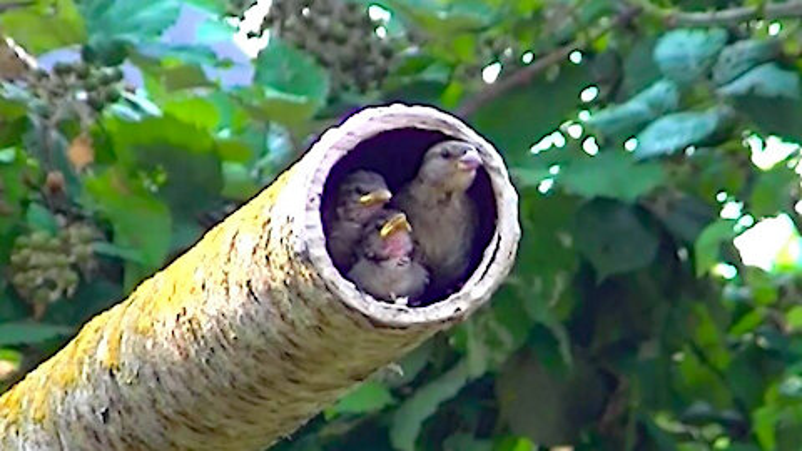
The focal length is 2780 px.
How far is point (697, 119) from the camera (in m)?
1.90
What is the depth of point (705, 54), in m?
1.92
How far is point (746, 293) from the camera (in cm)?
212.7
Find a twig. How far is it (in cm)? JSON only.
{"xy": [537, 67], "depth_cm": 193.9}
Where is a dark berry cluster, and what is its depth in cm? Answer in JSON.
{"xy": [74, 89], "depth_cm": 184.8}
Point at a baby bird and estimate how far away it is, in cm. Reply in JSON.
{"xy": [443, 209], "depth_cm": 130.3}
